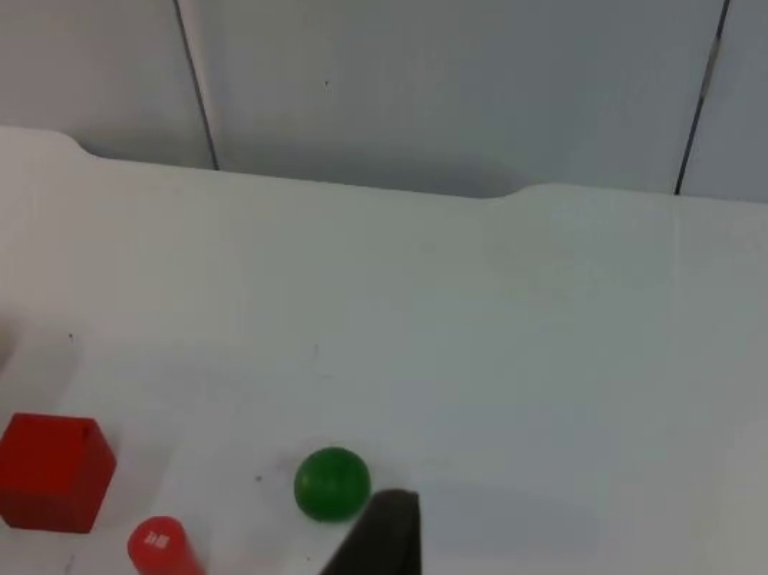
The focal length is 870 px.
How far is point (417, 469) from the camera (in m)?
0.552
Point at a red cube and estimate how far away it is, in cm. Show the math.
Position in the image: (55, 459)
Opposite edges: (52, 529), (60, 416)
Size in pixels = sqrt((60 - 52)^2 + (529 - 416)^2) = 113 px
True size ≈ 6.6 cm
Distance = focal length * true size / size in pixels = 870 * 6.6 / 113 = 50.8 cm
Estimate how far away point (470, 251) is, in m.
0.689
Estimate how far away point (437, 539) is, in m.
0.520
